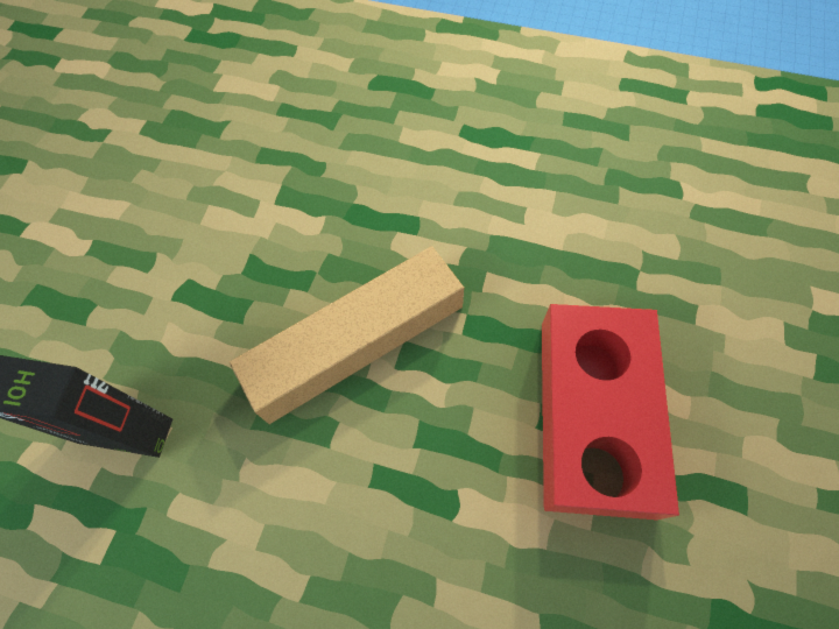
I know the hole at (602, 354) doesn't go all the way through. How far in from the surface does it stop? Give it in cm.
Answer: 2.8 cm.
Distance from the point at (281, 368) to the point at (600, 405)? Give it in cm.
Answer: 19.5 cm.
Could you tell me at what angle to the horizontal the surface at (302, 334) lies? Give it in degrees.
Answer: 0°.
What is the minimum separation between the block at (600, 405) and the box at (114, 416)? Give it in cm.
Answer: 24.3 cm.
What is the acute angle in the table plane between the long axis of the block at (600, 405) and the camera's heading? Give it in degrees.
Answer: 9°.
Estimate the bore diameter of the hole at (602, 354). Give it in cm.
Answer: 3.3 cm.
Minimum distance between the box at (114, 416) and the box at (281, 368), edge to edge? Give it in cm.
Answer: 5.2 cm.
